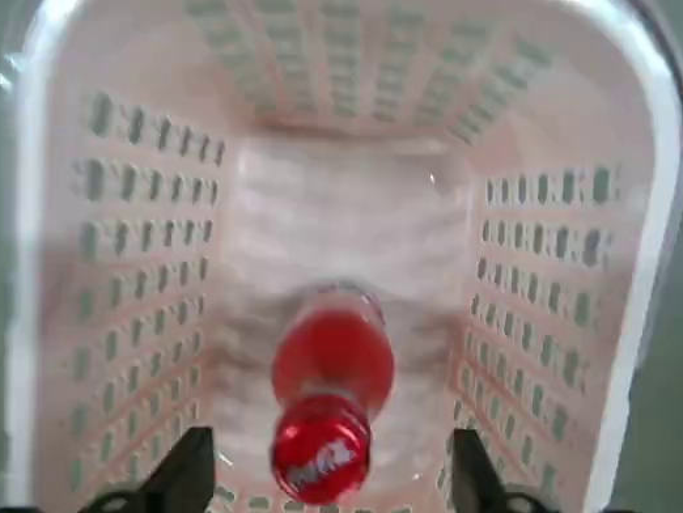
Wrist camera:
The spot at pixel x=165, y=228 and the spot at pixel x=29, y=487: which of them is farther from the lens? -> spot at pixel x=165, y=228
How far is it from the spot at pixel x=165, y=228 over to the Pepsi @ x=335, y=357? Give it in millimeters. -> 111
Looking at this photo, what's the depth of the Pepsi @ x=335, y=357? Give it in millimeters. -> 185
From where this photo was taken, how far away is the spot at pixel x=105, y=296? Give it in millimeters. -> 199
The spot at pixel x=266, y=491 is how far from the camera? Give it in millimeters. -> 315
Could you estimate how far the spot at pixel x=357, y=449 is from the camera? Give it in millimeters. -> 135
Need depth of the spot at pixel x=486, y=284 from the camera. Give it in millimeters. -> 286
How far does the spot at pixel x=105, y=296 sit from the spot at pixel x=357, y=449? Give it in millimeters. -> 121
